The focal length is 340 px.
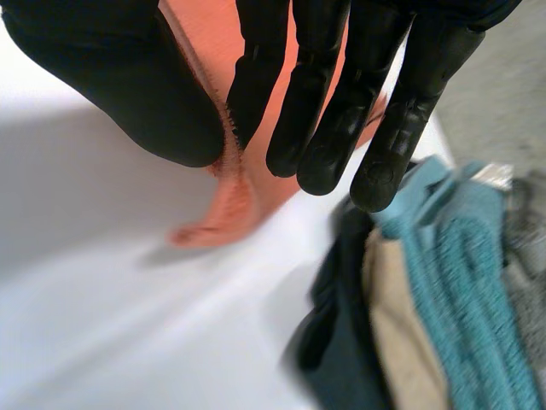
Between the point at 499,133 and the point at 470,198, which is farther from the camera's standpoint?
the point at 499,133

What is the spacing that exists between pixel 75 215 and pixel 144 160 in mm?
48

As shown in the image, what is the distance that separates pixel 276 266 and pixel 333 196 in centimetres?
10.2

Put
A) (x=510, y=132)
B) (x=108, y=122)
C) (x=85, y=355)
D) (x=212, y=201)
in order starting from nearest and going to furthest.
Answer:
(x=85, y=355), (x=108, y=122), (x=212, y=201), (x=510, y=132)

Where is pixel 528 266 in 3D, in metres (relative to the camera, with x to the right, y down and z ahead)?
(0.162, 0.040, 0.208)

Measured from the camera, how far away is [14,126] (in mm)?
151

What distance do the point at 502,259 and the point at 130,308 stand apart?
0.734 feet

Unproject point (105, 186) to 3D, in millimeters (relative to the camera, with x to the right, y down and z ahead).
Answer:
(-85, -8, 173)

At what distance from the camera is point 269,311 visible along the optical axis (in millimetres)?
228

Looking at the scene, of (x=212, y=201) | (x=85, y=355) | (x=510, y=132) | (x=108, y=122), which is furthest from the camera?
(x=510, y=132)

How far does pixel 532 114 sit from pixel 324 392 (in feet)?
1.796

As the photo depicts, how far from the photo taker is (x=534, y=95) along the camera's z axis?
1.668 feet

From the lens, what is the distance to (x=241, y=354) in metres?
0.205

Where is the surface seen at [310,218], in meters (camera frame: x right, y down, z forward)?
(0.034, 0.013, 0.280)

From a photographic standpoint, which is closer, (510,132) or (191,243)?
(191,243)

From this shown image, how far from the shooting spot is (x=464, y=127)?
1.906 feet

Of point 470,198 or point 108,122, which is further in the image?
point 470,198

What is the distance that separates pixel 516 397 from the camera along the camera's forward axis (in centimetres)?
21.8

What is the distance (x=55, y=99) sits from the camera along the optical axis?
0.166 m

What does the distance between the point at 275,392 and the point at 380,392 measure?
0.087 meters

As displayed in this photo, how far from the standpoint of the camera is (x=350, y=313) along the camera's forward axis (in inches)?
9.84

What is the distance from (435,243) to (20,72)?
0.849 ft

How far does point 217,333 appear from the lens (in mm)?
198
